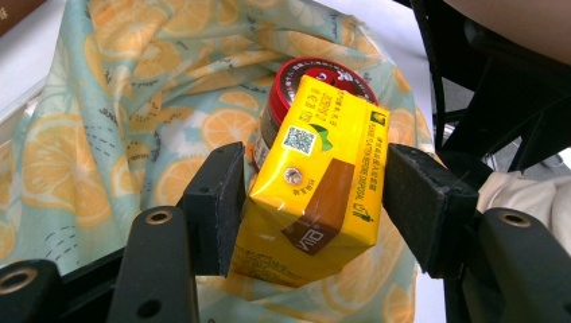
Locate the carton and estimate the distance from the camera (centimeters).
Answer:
(317, 182), 9.1 centimeters

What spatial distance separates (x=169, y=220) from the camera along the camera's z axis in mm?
67

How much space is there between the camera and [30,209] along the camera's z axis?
4.00 inches

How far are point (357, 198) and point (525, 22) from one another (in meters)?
0.322

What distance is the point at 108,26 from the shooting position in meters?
0.150

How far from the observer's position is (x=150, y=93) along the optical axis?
187mm

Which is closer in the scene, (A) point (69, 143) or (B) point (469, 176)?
(A) point (69, 143)

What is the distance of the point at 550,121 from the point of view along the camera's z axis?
1.169 meters

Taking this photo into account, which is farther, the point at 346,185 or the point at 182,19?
the point at 182,19

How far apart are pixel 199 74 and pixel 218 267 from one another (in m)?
0.178

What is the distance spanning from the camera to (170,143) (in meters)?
0.207

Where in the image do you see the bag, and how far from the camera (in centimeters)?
[133,121], 17.7 centimeters

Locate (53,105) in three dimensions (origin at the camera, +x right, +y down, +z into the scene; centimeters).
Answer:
(-10.0, -2.4, 12.6)

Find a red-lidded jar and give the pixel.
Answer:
(317,74)

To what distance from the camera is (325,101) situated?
0.113m

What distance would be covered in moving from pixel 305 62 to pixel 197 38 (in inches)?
3.37

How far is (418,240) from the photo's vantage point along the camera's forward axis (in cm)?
8.0

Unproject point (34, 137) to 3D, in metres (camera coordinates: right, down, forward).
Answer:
(-0.101, -0.009, 0.117)

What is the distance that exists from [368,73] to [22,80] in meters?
0.241

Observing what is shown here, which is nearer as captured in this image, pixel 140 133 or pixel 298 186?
pixel 298 186
